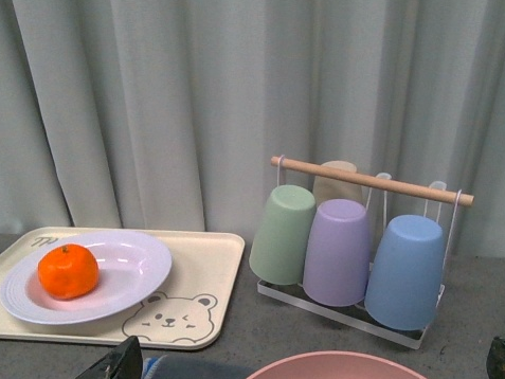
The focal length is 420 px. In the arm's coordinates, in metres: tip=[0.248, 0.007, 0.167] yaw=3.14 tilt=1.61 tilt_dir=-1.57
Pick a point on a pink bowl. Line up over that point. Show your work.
Pink bowl: at (317, 375)
Spot straight below the gripper: below the picture
Offset right in the picture ≈ 0.025 m
Offset up in the picture ≈ 0.193 m
Picture right, in the arm's axes = (cos(yaw), sin(yaw)) = (cos(3.14), sin(3.14)) = (-1.000, 0.002)
Picture up, in the arm's axes = (-sin(yaw), cos(yaw)) = (-0.002, -1.000)
Move = offset right × picture right + offset up × picture up = 0.025 × (-1.000, 0.002) + 0.193 × (-0.002, -1.000) = (-0.025, -0.193) m
Target = tip + move = (0.248, 0.007) + (-0.025, -0.193) = (0.223, -0.186) m
Distance to move = √((-0.025)² + (-0.193)²) = 0.195 m
Lined up before moving (within 0.02 m)? 0.195 ≥ 0.02, so no
